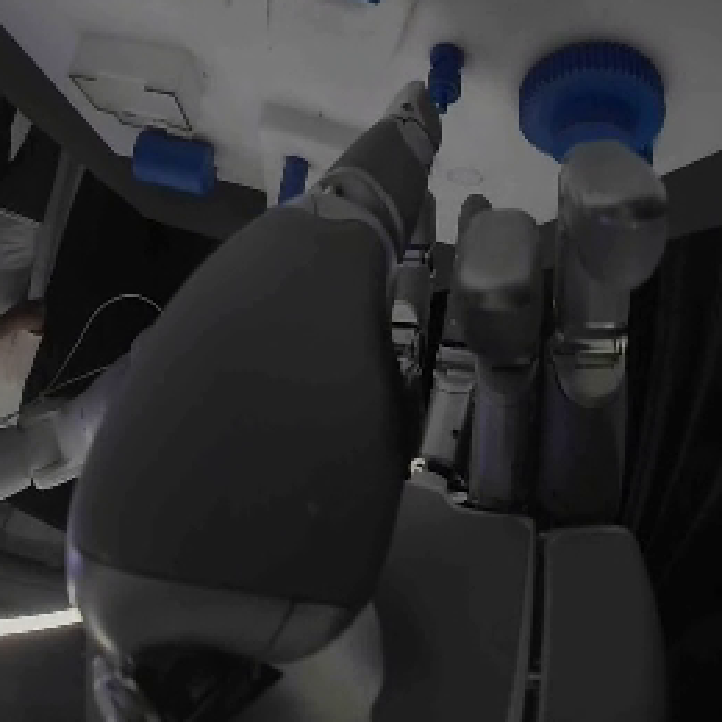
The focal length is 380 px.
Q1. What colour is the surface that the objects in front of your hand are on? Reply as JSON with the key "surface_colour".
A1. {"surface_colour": "white"}

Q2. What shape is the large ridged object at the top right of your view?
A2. Round, like a gear

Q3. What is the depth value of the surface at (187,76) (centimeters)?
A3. 15.5 centimeters

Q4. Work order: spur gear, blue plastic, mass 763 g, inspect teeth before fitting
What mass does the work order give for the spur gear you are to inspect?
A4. The work order gives a mass of 763 g.

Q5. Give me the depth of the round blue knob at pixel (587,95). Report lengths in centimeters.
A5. 11.2 centimeters

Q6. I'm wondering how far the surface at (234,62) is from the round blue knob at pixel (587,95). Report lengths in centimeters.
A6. 16.0 centimeters

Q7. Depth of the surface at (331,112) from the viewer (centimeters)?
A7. 18.5 centimeters

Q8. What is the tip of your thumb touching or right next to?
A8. My thumb tip is at a small blue peg-like piece.

